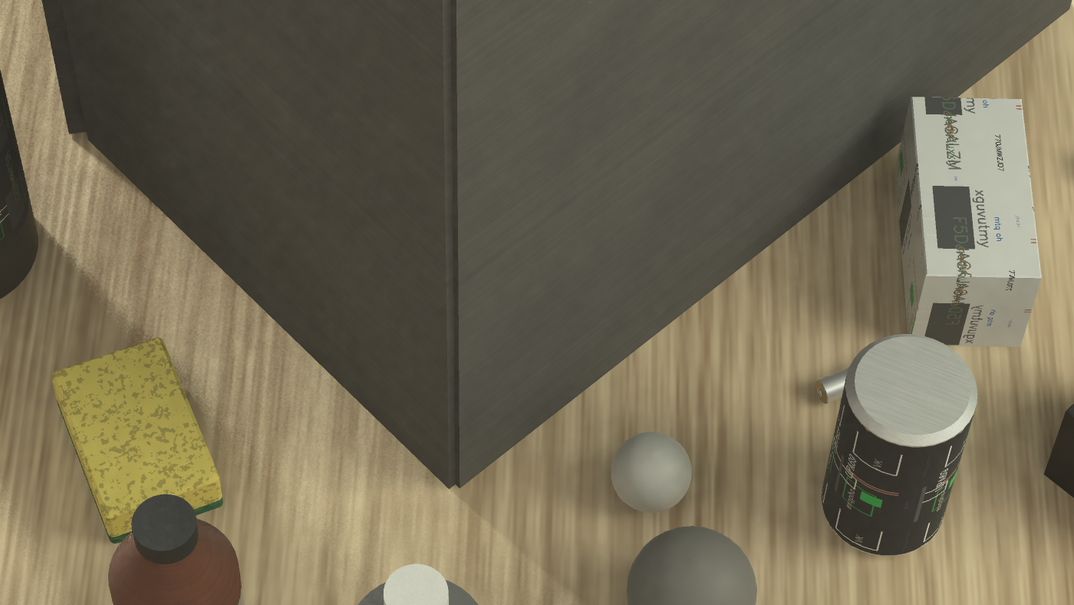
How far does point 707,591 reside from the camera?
136.2 cm

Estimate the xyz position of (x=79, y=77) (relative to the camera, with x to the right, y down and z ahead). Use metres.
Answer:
(-0.257, -0.126, 1.535)

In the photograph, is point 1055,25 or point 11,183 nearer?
point 11,183

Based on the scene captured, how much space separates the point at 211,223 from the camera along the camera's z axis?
4.946 ft

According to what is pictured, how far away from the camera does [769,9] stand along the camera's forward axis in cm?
135.0

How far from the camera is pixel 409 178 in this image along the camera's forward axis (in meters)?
1.260

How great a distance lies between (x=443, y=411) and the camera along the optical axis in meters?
1.402

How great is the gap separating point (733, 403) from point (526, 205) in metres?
0.250

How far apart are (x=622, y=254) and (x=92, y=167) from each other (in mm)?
345

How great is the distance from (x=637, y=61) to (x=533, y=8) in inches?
4.58

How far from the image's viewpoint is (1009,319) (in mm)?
1498

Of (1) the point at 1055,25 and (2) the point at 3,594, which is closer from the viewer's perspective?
(2) the point at 3,594

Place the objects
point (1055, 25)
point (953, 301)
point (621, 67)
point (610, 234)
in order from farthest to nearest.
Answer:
point (1055, 25) > point (953, 301) > point (610, 234) > point (621, 67)

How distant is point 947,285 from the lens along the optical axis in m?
1.470

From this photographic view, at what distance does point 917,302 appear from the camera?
58.62 inches

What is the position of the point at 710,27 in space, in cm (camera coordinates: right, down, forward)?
(8.4, -13.3, 131.6)

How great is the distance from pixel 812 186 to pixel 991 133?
0.343 feet
